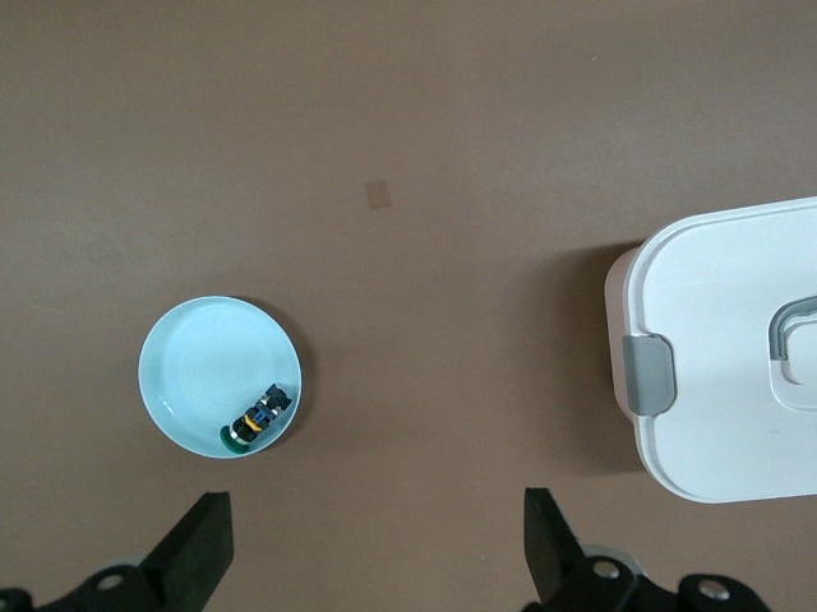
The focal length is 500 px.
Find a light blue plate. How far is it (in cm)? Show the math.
Location: (217, 351)
Endpoints: (220, 296), (220, 458)
Size in the image = 458 − 296 = 162 px
Physical size ≈ 18.4 cm
Depth = focal length × physical size ÷ size in the image = 500 × 18.4 ÷ 162 = 56.8 cm
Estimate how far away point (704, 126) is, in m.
0.514
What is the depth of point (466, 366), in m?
0.553
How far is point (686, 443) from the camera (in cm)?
39.4
